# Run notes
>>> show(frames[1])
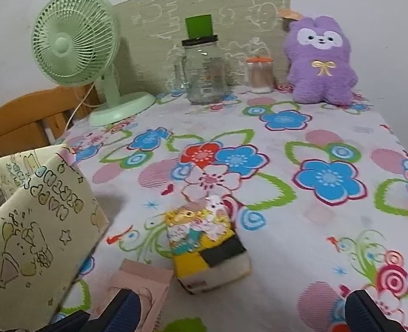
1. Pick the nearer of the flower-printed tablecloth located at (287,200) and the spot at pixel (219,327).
The spot at pixel (219,327)
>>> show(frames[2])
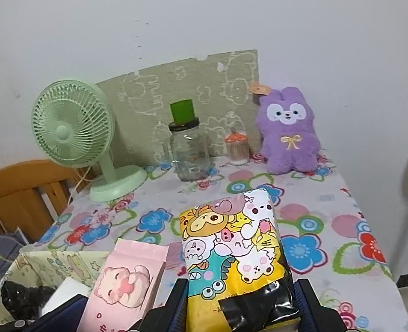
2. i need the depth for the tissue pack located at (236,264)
Roughly 10.7 cm
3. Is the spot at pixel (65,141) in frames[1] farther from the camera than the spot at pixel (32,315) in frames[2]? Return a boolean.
True
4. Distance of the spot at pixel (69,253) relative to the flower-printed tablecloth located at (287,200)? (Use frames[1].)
Roughly 20.7 cm
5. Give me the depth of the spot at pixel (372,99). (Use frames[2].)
Roughly 60.3 cm
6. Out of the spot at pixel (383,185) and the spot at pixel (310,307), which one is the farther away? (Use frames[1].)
The spot at pixel (383,185)
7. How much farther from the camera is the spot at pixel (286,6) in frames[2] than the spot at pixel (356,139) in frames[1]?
22.8 cm
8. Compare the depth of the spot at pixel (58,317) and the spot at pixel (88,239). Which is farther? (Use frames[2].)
The spot at pixel (88,239)
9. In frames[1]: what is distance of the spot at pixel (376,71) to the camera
Roughly 51.0 cm
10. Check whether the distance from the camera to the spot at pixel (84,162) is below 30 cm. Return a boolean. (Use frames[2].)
False
